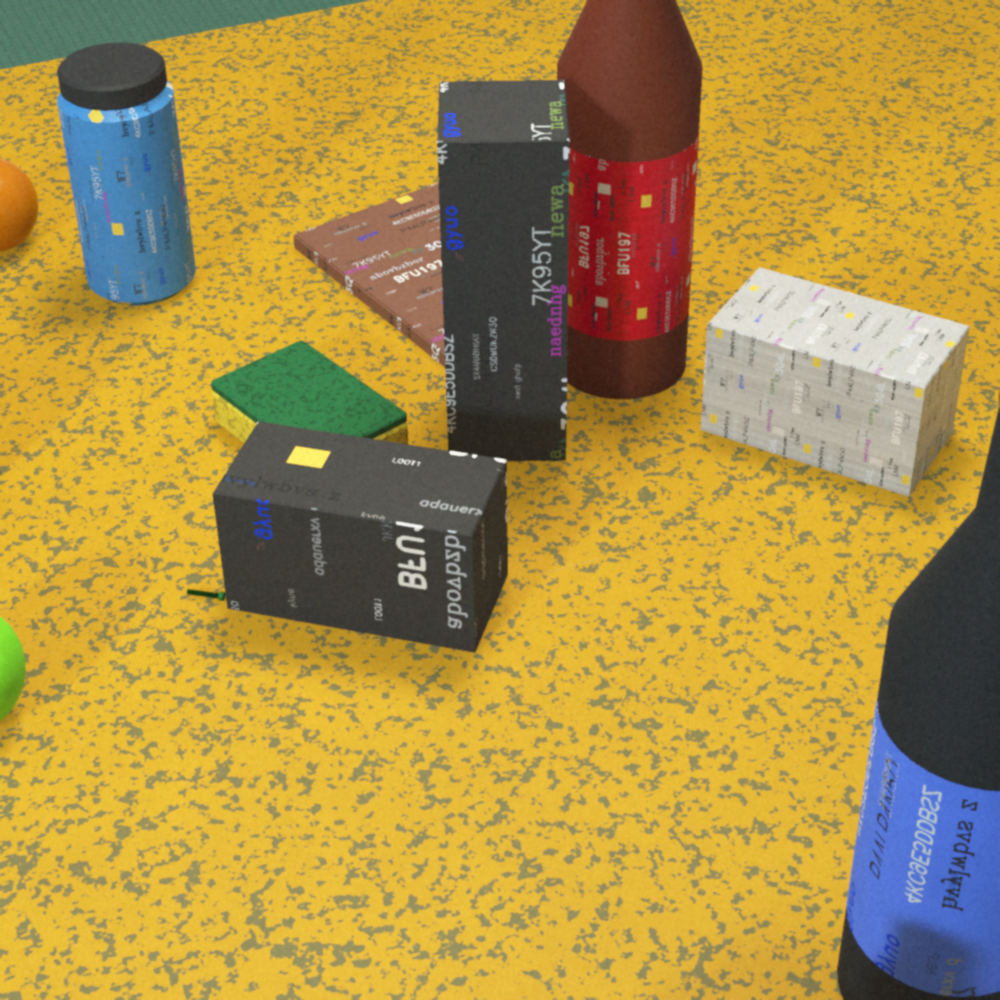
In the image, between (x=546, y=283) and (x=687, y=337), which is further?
(x=687, y=337)

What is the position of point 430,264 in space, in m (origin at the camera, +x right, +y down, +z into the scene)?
(-0.043, -0.145, 1.196)

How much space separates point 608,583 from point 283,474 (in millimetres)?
173

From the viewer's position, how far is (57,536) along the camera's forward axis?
1006mm

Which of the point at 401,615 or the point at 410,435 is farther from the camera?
the point at 410,435

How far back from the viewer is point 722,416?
1058 millimetres

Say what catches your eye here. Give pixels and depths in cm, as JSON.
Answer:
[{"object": "box", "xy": [505, 266], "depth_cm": 97.5}]

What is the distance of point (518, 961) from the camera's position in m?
0.787

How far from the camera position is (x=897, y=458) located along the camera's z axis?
1.012 metres

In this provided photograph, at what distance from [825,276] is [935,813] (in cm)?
58.4

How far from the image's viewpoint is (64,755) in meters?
0.882

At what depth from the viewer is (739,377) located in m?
1.037

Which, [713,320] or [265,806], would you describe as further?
[713,320]

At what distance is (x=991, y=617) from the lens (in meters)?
0.626

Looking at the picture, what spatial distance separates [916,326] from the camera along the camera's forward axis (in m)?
1.023

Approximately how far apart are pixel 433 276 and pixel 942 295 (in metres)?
0.310

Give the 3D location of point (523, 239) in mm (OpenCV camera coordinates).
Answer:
(12, -130, 966)

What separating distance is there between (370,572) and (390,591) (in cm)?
1.4
